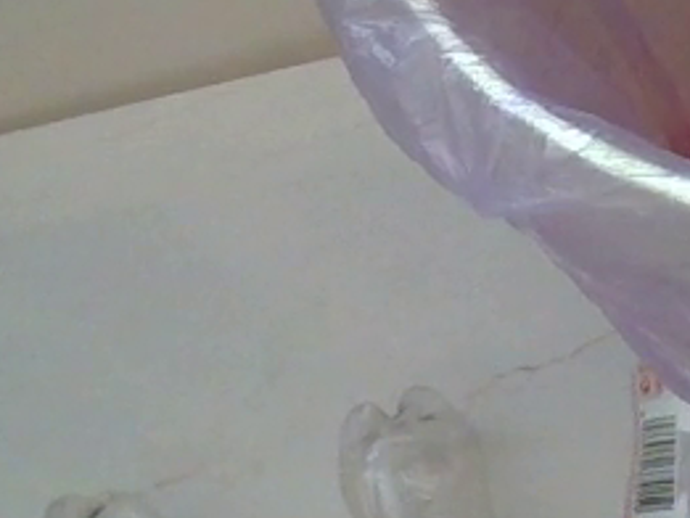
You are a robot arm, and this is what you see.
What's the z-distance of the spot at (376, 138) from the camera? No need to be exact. 0.61 meters.
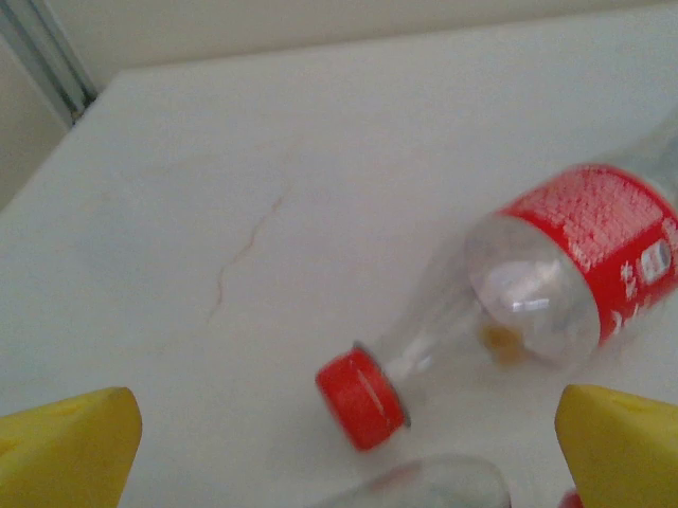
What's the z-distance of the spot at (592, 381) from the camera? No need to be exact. 0.16 meters.
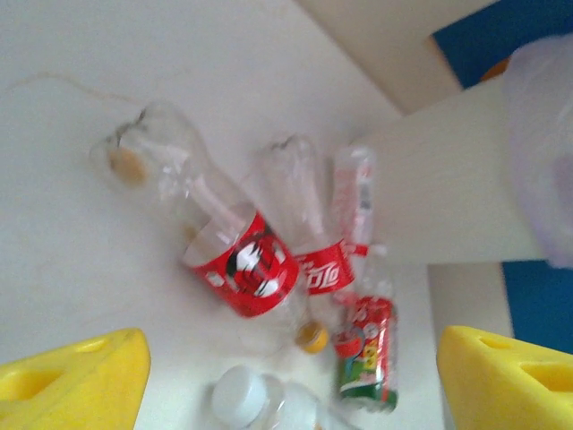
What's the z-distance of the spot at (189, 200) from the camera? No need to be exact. 0.24 meters.
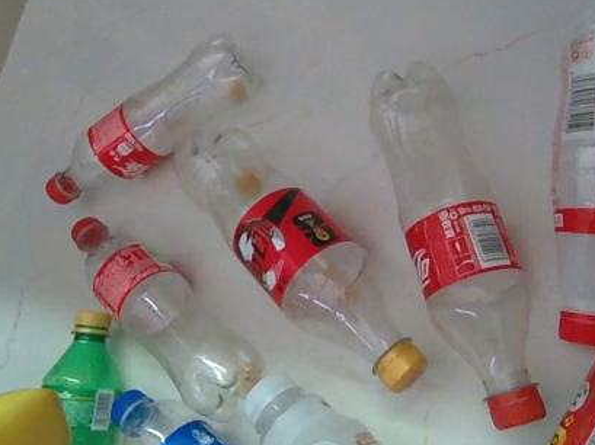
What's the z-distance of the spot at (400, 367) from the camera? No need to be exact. 0.34 meters.
